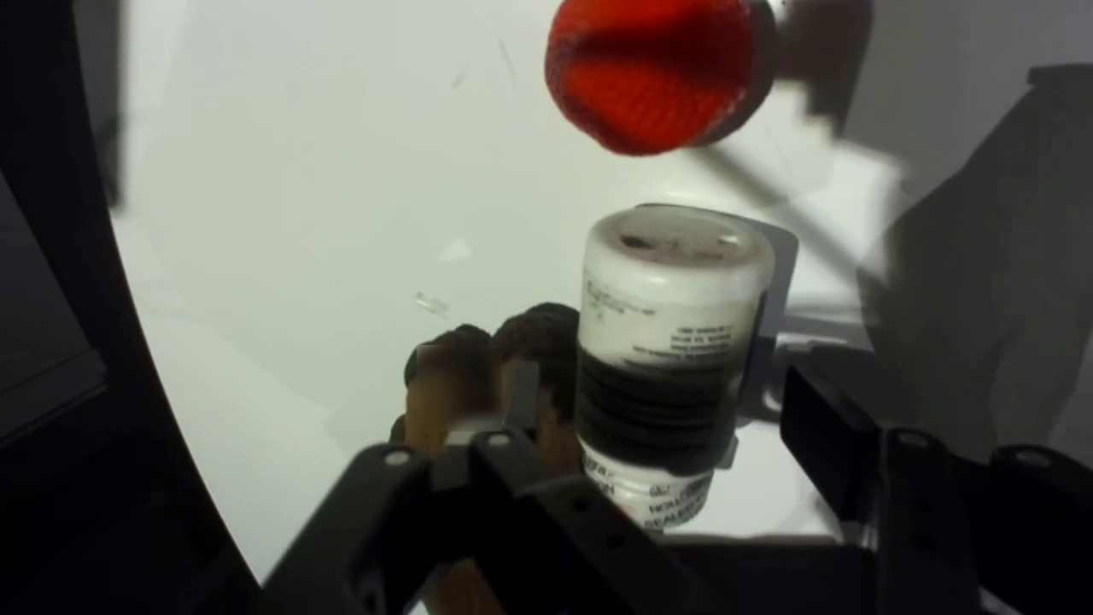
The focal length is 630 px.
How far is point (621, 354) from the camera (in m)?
0.15
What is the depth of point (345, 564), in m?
0.09
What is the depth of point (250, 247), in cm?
25.9
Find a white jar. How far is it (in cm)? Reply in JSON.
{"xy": [666, 325], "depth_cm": 14.0}
